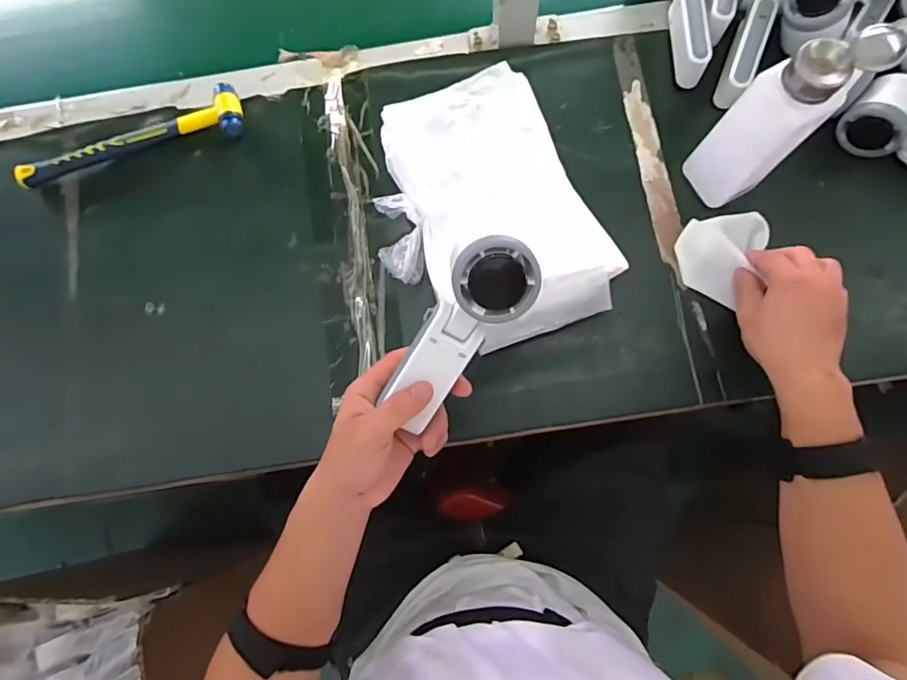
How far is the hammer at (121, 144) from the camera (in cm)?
54.8
